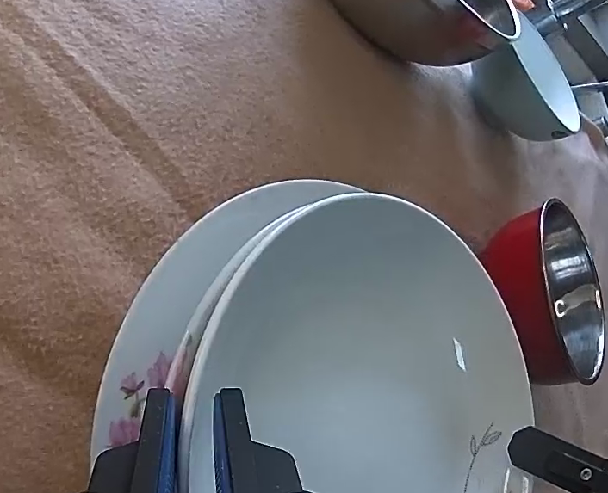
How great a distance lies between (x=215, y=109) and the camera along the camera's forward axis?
0.689 feet

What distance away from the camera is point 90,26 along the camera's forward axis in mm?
182

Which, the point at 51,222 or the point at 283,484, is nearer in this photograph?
the point at 283,484

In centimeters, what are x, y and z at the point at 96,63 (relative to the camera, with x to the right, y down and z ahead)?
(-7.5, -7.0, 17.8)

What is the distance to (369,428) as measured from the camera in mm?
188

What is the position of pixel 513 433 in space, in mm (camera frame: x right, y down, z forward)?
(96, 80, 213)

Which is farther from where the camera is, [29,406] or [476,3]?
[476,3]

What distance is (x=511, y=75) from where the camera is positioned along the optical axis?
33.2cm

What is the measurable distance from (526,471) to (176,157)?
19.7cm

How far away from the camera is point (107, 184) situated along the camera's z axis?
0.171m

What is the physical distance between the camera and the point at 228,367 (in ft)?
0.461

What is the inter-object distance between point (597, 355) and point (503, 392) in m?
0.133

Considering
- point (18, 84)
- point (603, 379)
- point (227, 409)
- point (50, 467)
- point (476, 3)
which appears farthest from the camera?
point (603, 379)

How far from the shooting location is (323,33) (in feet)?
0.904

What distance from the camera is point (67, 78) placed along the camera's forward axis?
0.169 metres

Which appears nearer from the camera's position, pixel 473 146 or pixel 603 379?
pixel 473 146

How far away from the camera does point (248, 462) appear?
9.0cm

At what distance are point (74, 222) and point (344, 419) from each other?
0.115 metres

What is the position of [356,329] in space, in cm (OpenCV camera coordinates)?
(1.9, 3.0, 19.2)

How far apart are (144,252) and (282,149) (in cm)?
8.3

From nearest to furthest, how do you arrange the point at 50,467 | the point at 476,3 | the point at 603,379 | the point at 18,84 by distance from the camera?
1. the point at 50,467
2. the point at 18,84
3. the point at 476,3
4. the point at 603,379

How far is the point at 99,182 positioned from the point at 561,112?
1.177 feet
